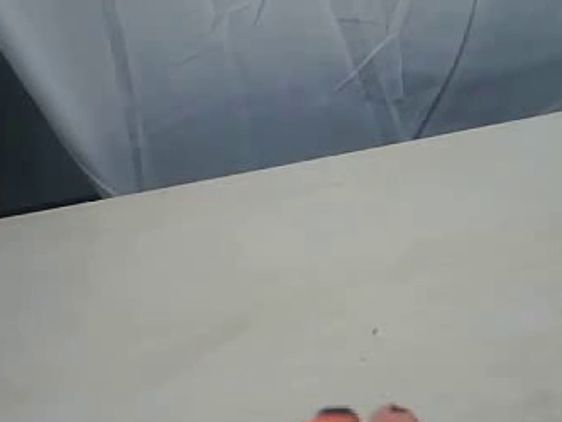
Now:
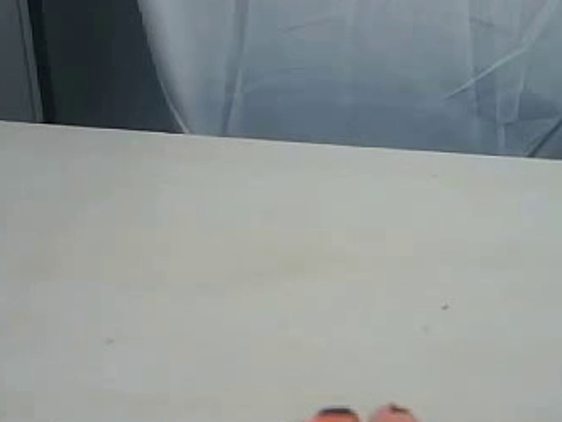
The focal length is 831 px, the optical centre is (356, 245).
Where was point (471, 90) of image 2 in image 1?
[356, 80]
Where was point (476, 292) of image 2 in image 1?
[400, 305]
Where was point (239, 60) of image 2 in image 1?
[134, 108]
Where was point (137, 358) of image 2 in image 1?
out of view
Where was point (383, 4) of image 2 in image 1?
[254, 25]
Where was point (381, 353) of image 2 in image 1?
[332, 393]
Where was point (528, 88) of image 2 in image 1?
[407, 66]
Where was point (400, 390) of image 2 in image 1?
out of view
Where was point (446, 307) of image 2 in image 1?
[377, 329]
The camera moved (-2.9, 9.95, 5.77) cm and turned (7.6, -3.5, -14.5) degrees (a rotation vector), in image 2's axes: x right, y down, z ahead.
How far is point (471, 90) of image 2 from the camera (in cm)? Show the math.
Match in image 1: (356, 80)
Lens distortion: small
Without the rotation = (356, 80) rotated by (-7.6, 3.5, 14.5) degrees = (433, 202)
Parallax in y = 202 − 90 = 112 px
Pixels from centre = 202 − 245 = -43 px
Depth = (focal length × move down − pixels from centre × move ahead) / parallax = (831 × 9.95 − (-43) × 5.77) / 112 = (8268.45 − (-248.11)) / 112 = 8516.56 / 112 = 76.0 cm
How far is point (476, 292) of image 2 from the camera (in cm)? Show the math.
Match in image 1: (400, 305)
Lens distortion: small
Without the rotation = (400, 305) rotated by (-7.6, 3.5, 14.5) degrees = (421, 433)
Parallax in y = 433 − 292 = 141 px
Pixels from centre = 433 − 245 = 188 px
Depth = (focal length × move down − pixels from centre × move ahead) / parallax = (831 × 9.95 − 188 × 5.77) / 141 = (8268.45 − 1084.76) / 141 = 7183.69 / 141 = 50.9 cm
